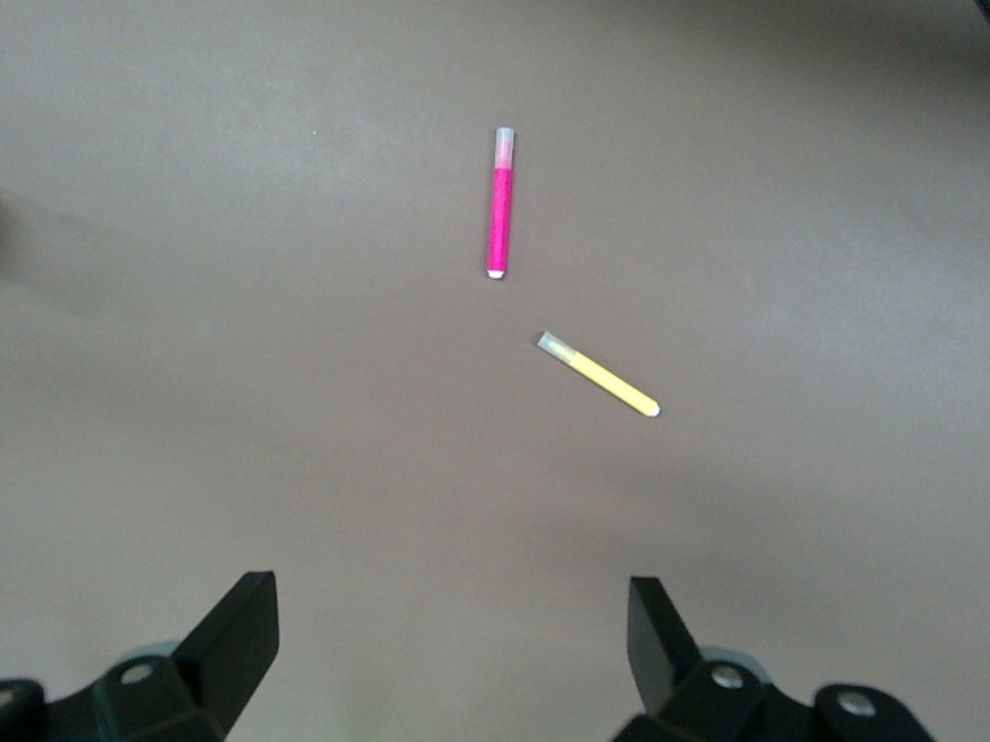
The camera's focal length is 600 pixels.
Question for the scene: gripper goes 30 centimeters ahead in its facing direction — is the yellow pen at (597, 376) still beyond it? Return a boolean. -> true
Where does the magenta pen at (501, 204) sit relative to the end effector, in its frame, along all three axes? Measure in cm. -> 1.7 right, 16.8 up, 40.4 forward
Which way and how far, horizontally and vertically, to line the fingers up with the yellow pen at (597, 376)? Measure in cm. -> 10.9 right, 0.9 up
